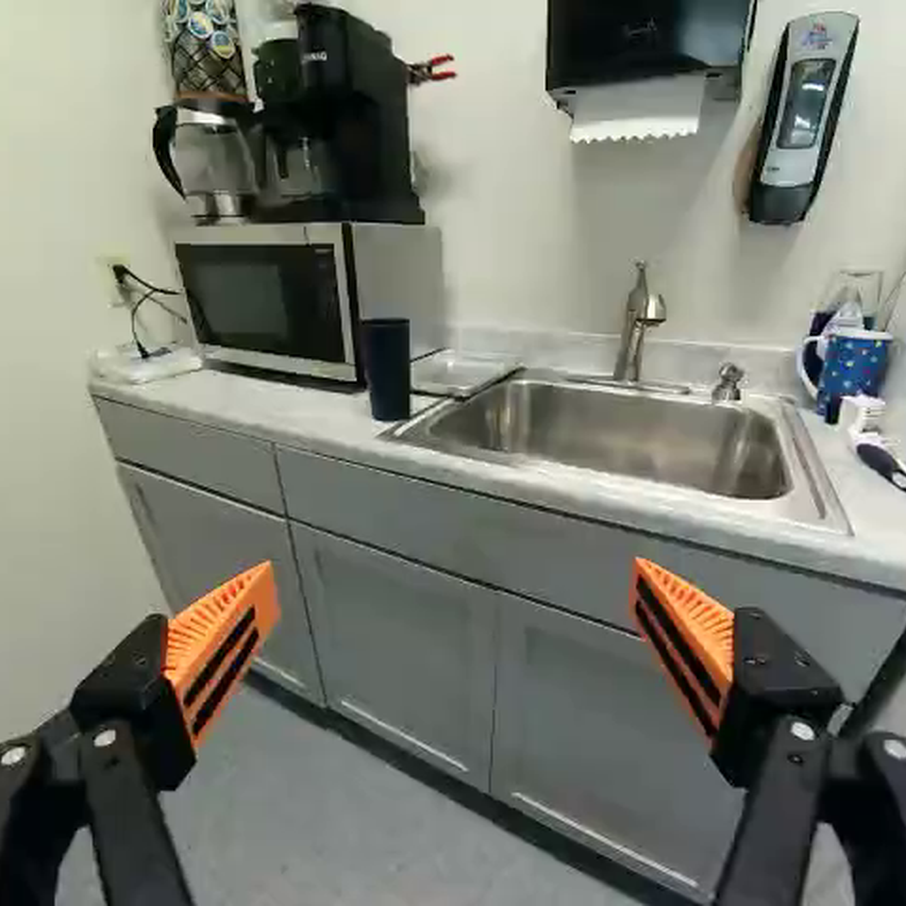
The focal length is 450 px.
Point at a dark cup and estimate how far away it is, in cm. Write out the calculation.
Pixel: (389, 369)
Edge pixels: (382, 318), (397, 419)
Span in the image = sqrt((397 - 382)**2 + (419 - 318)**2) = 102 px
Actual span ~ 15.9 cm
Distance from the camera = focal length * actual span / span in the image = 450 * 15.9 / 102 = 70.1 cm
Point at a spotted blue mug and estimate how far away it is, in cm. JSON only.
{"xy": [852, 365], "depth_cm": 69.5}
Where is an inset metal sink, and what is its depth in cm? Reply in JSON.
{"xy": [584, 431], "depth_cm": 94.1}
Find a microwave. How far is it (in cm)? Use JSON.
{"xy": [272, 301], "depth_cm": 87.0}
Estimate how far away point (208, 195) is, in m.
0.89
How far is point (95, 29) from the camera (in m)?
0.84
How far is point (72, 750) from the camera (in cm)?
10.3
